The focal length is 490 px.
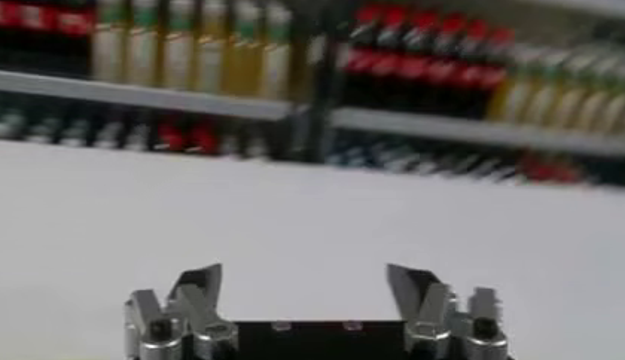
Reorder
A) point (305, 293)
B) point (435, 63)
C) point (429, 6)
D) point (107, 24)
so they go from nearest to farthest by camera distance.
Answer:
1. point (305, 293)
2. point (107, 24)
3. point (435, 63)
4. point (429, 6)

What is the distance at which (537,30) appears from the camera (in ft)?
5.039

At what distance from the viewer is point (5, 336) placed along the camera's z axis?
29.9 cm

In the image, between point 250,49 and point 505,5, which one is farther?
point 505,5

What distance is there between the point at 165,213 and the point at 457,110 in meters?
0.950

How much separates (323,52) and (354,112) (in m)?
0.194

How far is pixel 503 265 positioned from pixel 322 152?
2.038 feet

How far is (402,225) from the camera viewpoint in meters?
0.539

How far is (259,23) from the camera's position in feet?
3.518

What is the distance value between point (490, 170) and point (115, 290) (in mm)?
1236

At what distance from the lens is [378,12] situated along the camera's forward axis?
117.7 centimetres

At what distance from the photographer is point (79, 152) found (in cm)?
54.1

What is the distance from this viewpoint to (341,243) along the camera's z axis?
483 mm

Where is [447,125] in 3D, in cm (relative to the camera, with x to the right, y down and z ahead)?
(32.4, -13.3, 120.9)

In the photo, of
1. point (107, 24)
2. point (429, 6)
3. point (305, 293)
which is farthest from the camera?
point (429, 6)

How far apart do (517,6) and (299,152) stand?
2.871 ft

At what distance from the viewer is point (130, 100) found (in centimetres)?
102.3

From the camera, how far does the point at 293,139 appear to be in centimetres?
108.0

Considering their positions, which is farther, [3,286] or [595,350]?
[595,350]

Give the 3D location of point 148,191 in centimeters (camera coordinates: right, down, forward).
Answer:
(-16.9, 1.1, 49.5)

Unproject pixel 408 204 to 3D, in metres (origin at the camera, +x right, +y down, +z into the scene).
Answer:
(0.111, 0.028, 0.586)

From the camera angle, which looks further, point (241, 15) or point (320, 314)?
point (241, 15)

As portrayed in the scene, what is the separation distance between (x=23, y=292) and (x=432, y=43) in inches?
40.72
